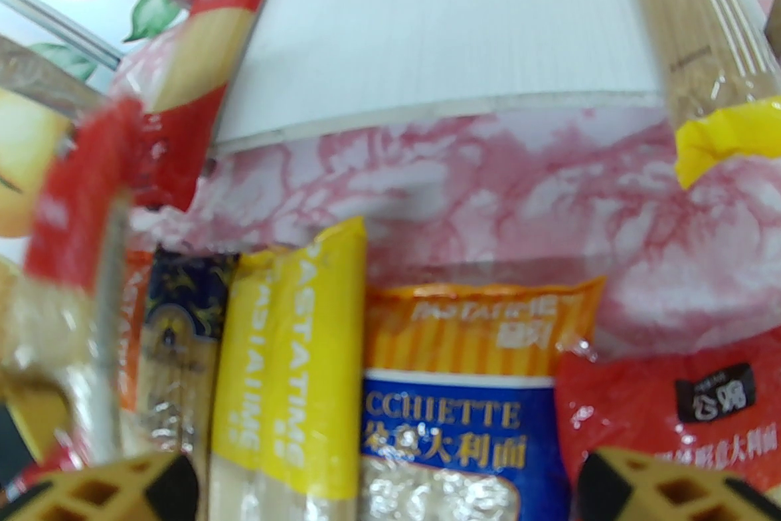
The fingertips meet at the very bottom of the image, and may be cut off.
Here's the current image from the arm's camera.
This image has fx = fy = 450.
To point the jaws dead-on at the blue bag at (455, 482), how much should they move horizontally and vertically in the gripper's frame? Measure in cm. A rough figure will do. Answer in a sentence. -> Move the gripper 3 cm to the right and 10 cm down.
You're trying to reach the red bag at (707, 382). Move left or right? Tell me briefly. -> Right for the red bag at (707, 382).
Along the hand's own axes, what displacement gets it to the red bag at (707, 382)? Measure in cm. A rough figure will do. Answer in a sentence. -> The fingertips will meet the red bag at (707, 382) after a gripper-frame move of 15 cm to the right, 4 cm down and 6 cm forward.
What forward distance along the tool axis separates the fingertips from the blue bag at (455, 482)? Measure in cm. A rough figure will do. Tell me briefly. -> 7 cm.
